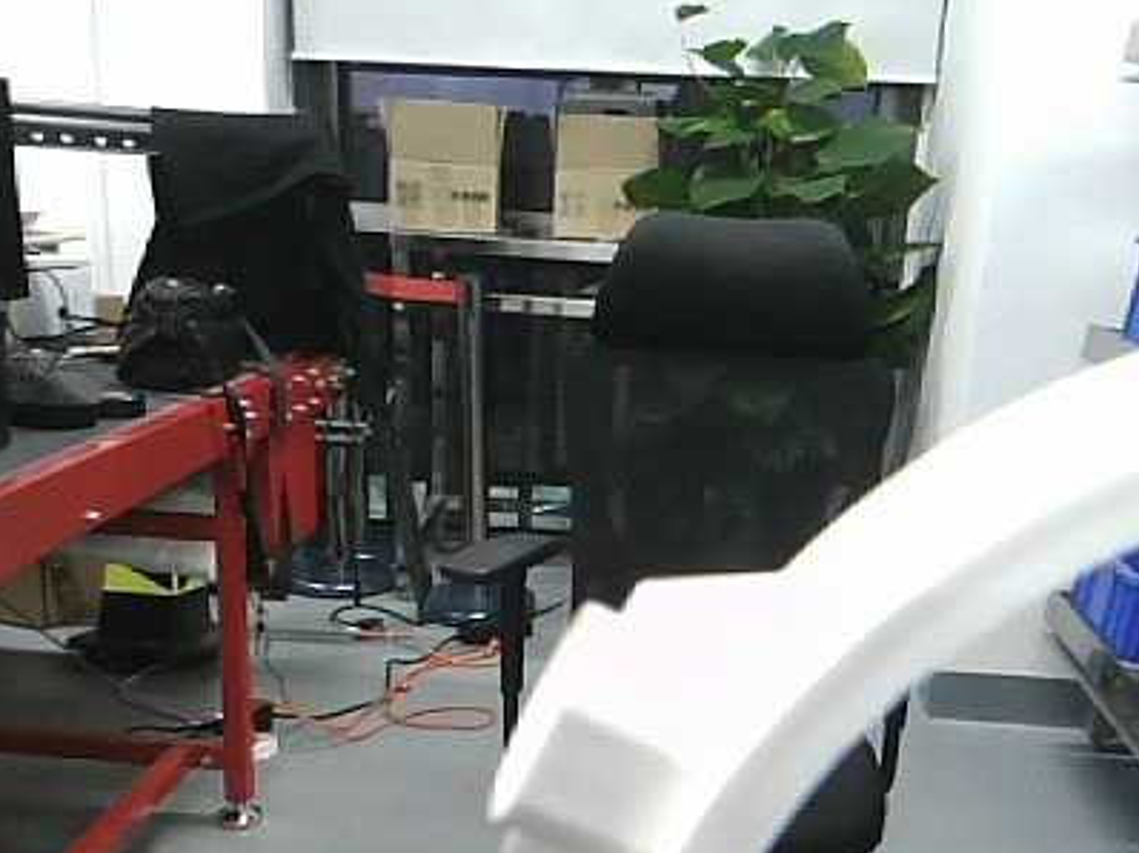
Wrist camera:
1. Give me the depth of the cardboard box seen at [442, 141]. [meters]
3.277
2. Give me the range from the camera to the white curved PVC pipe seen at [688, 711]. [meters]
0.085
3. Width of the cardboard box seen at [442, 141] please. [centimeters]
25.4
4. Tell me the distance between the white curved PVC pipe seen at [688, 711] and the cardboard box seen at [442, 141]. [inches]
133.8
